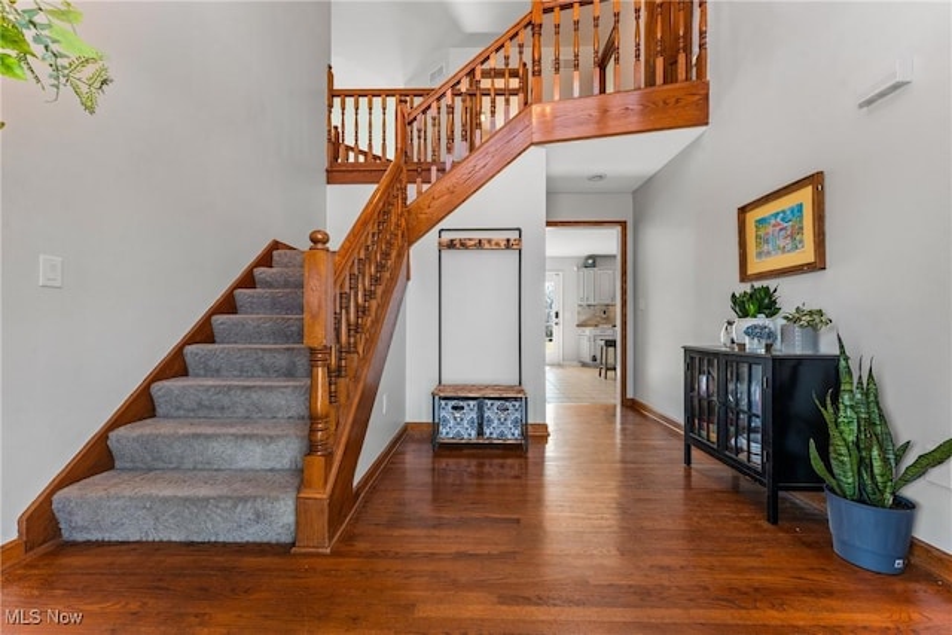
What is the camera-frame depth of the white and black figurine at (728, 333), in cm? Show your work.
Edge pixels: (727, 319), (727, 347)
Physical size across the line of sight ≈ 17.6 cm
Size in pixels = 347 - 319 = 28 px
Focal length ≈ 450 px
Distance = focal length * physical size / size in pixels = 450 * 17.6 / 28 = 282.9 cm
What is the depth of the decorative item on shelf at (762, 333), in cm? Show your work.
Edge pixels: (762, 318), (763, 352)
Physical size across the line of sight ≈ 18.1 cm
Size in pixels = sqrt((763 - 762)^2 + (352 - 318)^2) = 34 px
Distance = focal length * physical size / size in pixels = 450 * 18.1 / 34 = 239.6 cm
